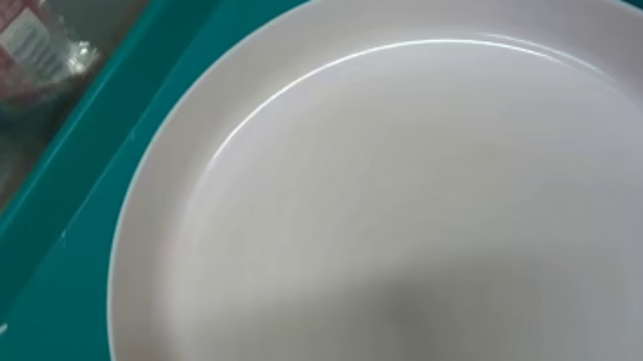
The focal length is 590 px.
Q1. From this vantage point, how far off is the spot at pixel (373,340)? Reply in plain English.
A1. Around 0.172m.

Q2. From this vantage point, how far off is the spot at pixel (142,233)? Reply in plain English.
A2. Around 0.179m.

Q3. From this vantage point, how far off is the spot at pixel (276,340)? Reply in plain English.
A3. Around 0.174m.

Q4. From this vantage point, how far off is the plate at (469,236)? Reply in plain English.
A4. Around 0.179m.

